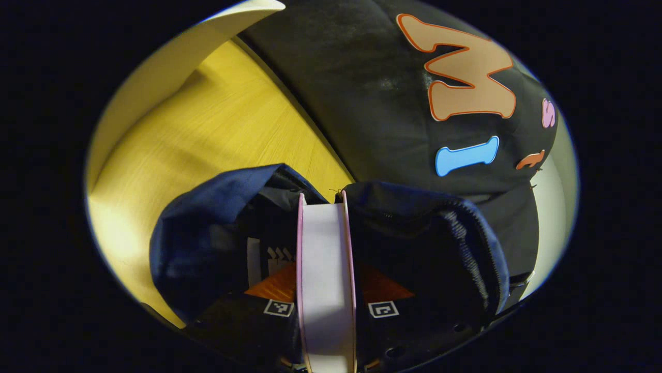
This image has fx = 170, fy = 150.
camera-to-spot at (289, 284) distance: 9.1 centimetres
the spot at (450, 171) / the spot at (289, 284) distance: 65.0 centimetres
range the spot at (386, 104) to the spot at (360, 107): 6.5 centimetres
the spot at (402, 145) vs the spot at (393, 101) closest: The spot at (393, 101)
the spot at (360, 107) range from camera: 35.7 centimetres
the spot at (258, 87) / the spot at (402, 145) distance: 42.2 centimetres
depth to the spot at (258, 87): 27.0 centimetres
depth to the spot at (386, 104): 33.3 centimetres
